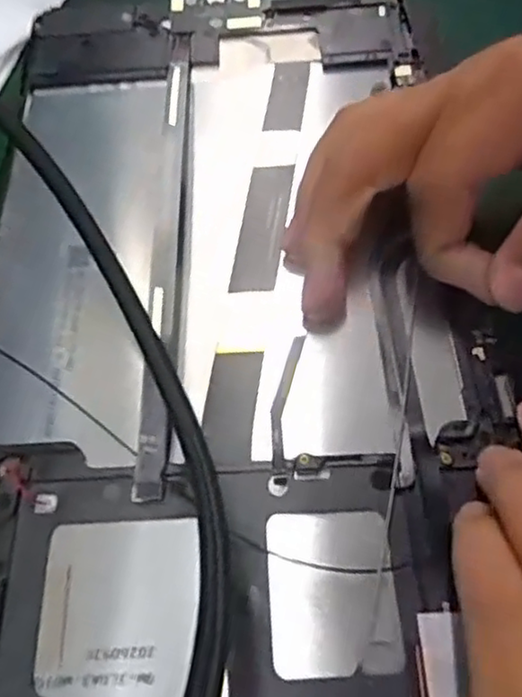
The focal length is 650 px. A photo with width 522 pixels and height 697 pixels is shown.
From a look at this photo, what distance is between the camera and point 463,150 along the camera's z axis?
15.3cm

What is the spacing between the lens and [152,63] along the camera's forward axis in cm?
22.5

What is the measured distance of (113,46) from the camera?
9.04 inches

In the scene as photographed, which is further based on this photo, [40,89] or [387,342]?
[40,89]

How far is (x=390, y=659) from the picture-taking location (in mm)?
157

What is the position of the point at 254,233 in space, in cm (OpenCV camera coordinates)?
(-0.2, -3.7, 19.9)

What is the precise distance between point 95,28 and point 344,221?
0.460 ft

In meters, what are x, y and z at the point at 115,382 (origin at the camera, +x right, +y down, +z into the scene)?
(-0.040, 0.008, 0.182)

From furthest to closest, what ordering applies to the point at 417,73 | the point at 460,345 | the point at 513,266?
the point at 417,73, the point at 460,345, the point at 513,266

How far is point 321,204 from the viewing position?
0.561 feet

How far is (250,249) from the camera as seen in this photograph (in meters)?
0.20

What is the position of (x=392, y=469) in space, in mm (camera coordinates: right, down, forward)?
(32, 27, 171)

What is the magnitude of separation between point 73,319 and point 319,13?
0.15 m

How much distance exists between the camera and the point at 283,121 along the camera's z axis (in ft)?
0.71

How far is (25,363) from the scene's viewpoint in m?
0.19

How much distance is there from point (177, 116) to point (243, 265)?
2.19 inches

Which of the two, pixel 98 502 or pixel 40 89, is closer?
pixel 98 502

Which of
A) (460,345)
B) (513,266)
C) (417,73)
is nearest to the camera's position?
(513,266)

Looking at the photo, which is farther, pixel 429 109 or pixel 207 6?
pixel 207 6

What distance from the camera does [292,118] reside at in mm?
217

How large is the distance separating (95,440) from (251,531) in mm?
45

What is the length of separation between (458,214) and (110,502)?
112mm

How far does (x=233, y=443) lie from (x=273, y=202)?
0.248ft
